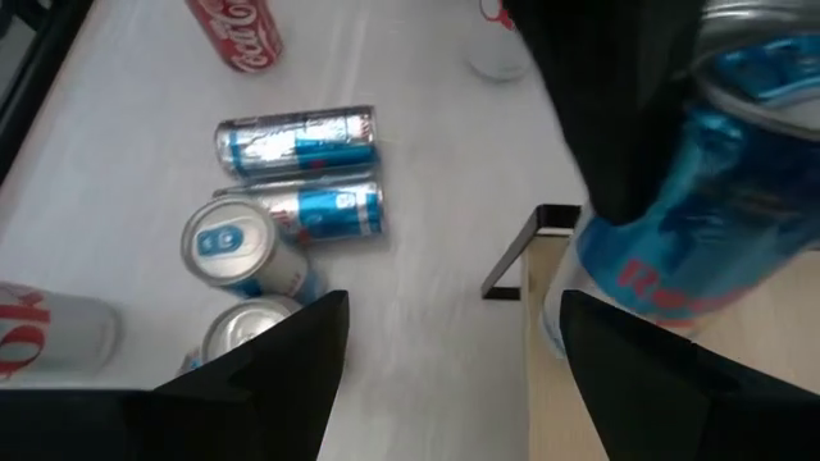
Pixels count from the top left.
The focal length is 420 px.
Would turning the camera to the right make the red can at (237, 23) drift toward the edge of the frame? Yes
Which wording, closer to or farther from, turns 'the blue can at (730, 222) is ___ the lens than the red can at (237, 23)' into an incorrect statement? Farther from
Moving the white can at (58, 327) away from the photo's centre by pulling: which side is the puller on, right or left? Left
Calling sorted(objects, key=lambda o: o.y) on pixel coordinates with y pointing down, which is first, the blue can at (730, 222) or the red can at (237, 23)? The red can
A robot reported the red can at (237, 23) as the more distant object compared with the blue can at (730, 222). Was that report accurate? Yes
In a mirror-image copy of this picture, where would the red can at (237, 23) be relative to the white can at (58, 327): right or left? Left
